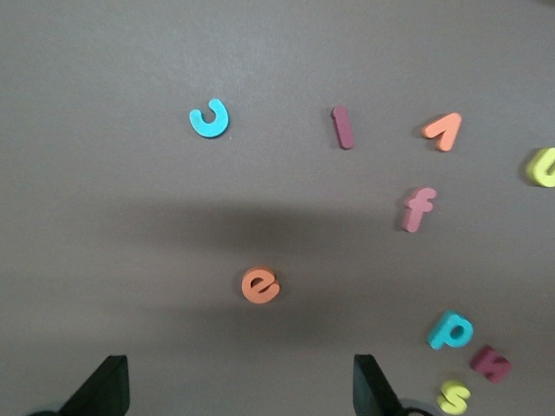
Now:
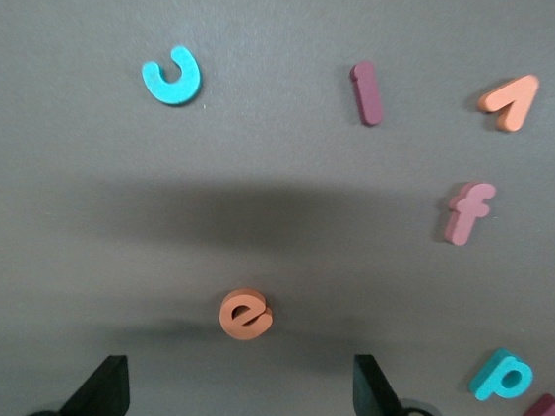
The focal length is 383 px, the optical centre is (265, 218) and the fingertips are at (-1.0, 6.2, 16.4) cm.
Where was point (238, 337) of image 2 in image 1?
[255, 301]
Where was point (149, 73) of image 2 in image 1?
[193, 116]
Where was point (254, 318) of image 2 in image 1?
[267, 287]
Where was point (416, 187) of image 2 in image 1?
[380, 191]
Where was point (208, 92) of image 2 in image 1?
[233, 128]
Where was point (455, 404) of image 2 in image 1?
[416, 354]
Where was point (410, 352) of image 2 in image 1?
[381, 315]
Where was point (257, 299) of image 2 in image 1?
[268, 273]
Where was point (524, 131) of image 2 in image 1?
[454, 150]
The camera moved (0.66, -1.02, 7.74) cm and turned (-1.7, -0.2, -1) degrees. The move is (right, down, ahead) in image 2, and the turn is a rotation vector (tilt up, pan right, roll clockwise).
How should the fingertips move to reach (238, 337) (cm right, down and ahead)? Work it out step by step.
Same point in image 1: (255, 301)
Lens distortion: small
Without the rotation = (255, 301) rotated by (1.7, 0.2, 1) degrees = (255, 289)
Shift in y = 289 - 337 = -48 px
Pixels from centre = 289 - 218 = 71 px
Depth = (focal length * move down - pixels from centre * move ahead) / shift = (383 * (-1.02) - 71 * 7.74) / (-48) = (-390.66 - 549.54) / (-48) = -940.2 / (-48) = 19.6 cm
Right of the camera = (x - centre x) * depth / focal length = (238 - 265) * 19.6 / 383 = -1.4 cm
Down from the camera = (y - centre y) * depth / focal length = (337 - 218) * 19.6 / 383 = 6.1 cm
From the fingertips = (right, down, depth) - fingertips = (-1.4, 6.1, 19.6) - (-1.0, 6.2, 16.4) = (-0.4, -0.1, 3.2) cm
Between the fingers? no
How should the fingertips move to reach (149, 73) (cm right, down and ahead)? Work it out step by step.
Same point in image 1: (193, 116)
Lens distortion: small
Without the rotation = (193, 116) rotated by (1.7, 0.2, 1) degrees = (196, 103)
Shift in x = 196 - 149 = 47 px
Pixels from centre = 196 - 265 = -69 px
Depth = (focal length * move right - pixels from centre * move ahead) / shift = (383 * 0.66 - (-69) * 7.74) / 47 = (252.78 - (-534.06)) / 47 = 786.84 / 47 = 16.7 cm
Right of the camera = (x - centre x) * depth / focal length = (149 - 265) * 16.7 / 383 = -5.1 cm
Down from the camera = (y - centre y) * depth / focal length = (73 - 218) * 16.7 / 383 = -6.3 cm
From the fingertips = (right, down, depth) - fingertips = (-5.1, -6.3, 16.7) - (-1.0, 6.2, 16.4) = (-4.1, -12.5, 0.3) cm
Between the fingers? no
